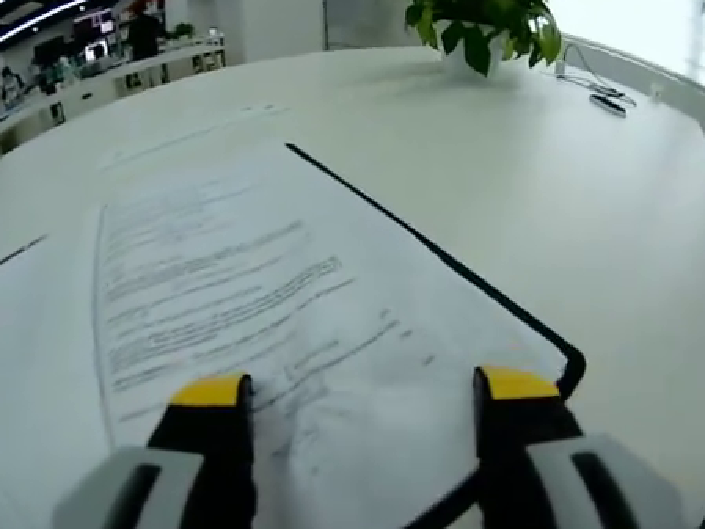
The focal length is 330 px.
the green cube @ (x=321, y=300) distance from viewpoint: can't see any green cube
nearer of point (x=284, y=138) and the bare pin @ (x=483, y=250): not in this picture
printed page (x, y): (x=233, y=270)
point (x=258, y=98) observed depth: 48.8 cm
